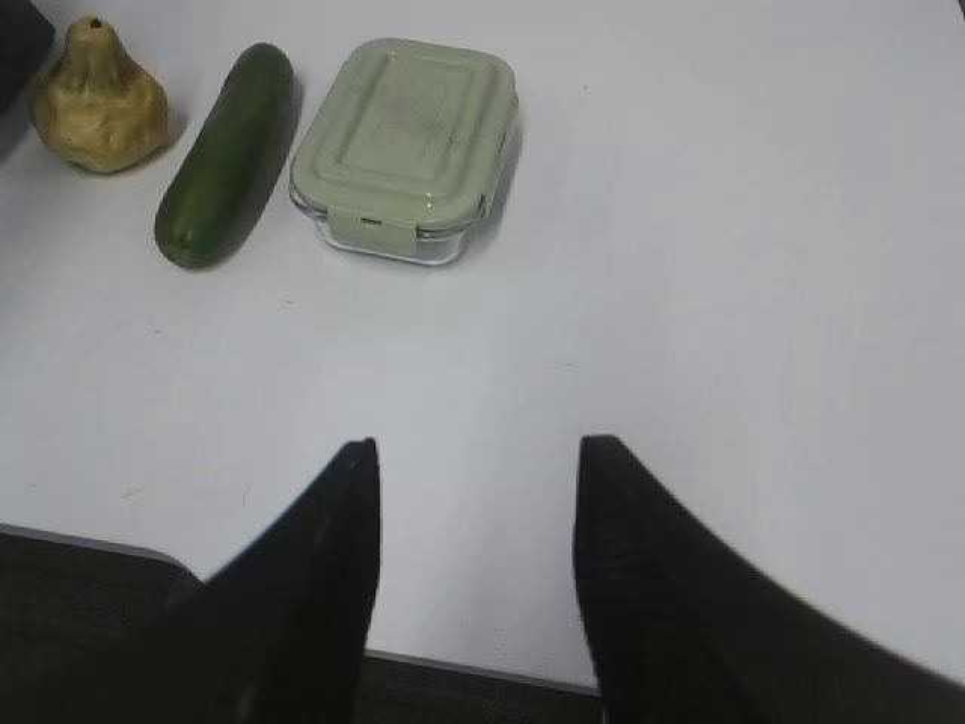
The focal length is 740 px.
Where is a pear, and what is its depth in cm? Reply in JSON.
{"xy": [98, 106], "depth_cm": 41.5}
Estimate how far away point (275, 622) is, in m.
0.070
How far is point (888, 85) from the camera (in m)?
0.537
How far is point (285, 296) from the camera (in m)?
0.411
